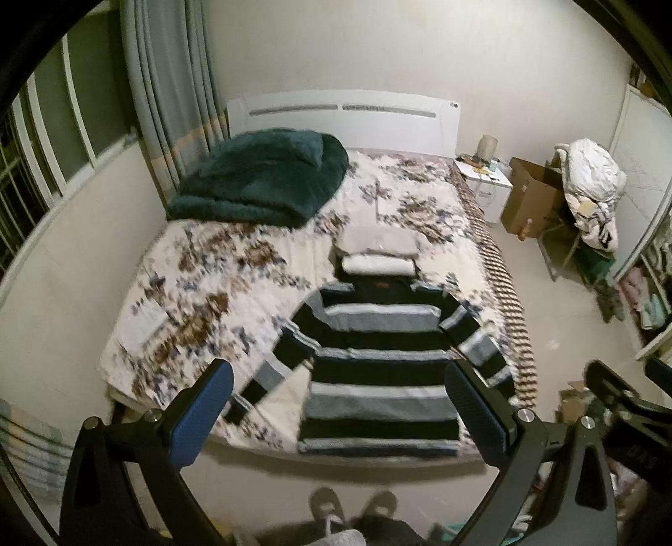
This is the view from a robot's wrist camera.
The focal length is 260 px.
estimated 3D distance, the flowered bed at (189, 294) to the surface at (555, 325): 209.7 cm
pixel of the dark green folded blanket: (261, 180)
the surface at (120, 224) depth from viewpoint: 96.7 cm
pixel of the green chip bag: Not in view
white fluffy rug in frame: No
